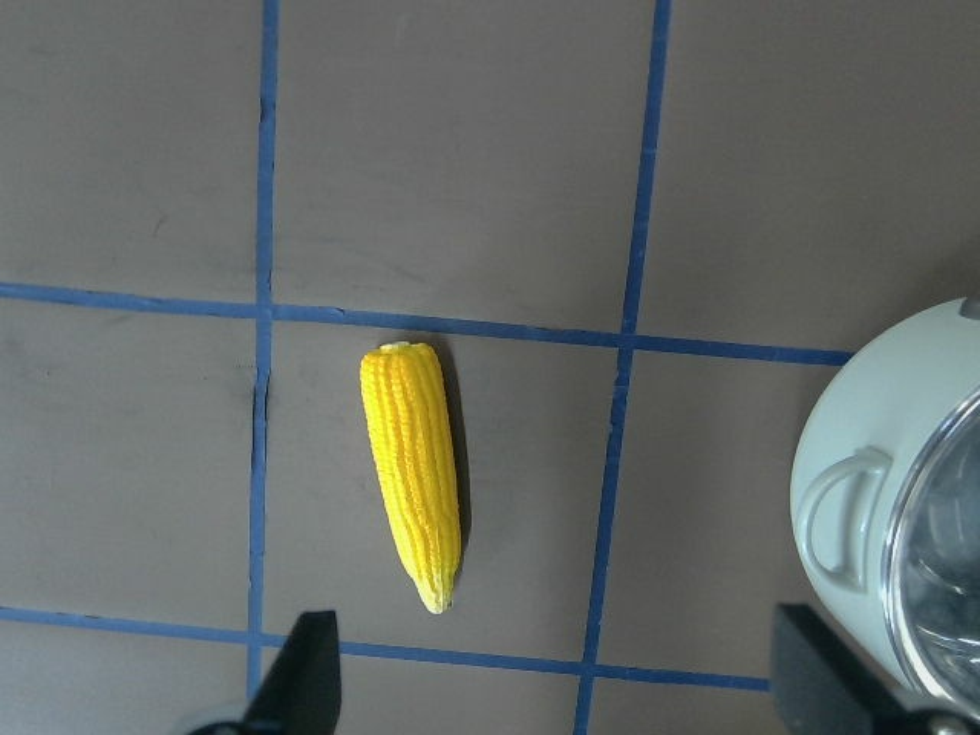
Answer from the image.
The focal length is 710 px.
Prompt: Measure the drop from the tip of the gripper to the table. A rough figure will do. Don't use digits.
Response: thirty-two centimetres

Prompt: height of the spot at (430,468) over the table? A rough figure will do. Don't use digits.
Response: four centimetres

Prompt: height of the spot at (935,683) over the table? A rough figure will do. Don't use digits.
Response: thirteen centimetres

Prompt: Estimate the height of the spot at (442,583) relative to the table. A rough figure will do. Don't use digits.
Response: three centimetres

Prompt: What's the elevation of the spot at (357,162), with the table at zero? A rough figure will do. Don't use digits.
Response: zero centimetres

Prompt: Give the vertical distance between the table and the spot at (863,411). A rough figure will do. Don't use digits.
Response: eight centimetres

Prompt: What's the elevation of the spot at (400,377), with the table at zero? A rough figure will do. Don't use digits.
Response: five centimetres

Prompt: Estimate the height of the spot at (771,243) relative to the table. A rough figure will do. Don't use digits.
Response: zero centimetres

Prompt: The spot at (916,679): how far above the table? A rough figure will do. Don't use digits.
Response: thirteen centimetres

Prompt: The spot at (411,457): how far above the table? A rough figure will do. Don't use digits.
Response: five centimetres

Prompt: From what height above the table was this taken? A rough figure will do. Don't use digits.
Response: forty-six centimetres

